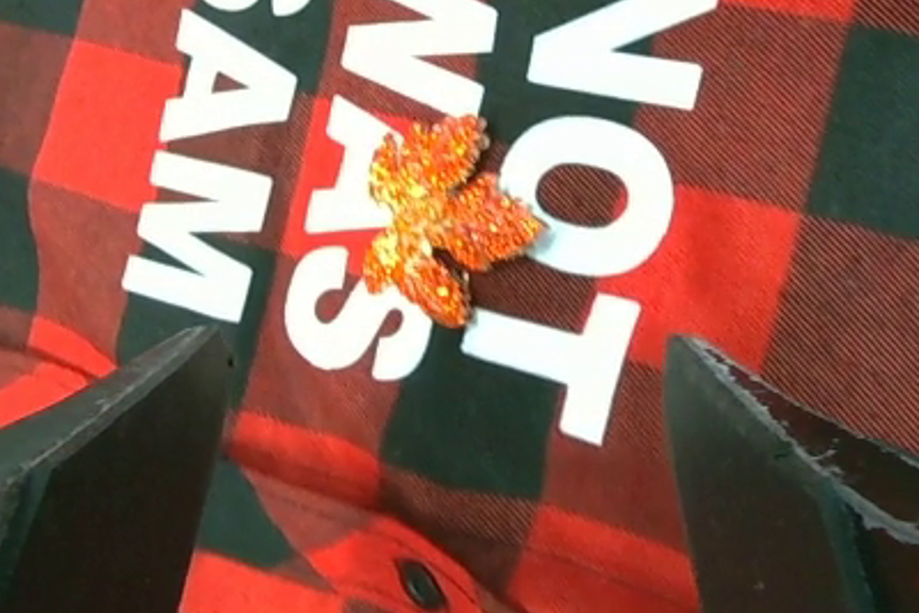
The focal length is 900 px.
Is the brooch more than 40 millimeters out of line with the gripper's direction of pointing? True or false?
false

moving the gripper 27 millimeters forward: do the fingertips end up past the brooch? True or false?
false

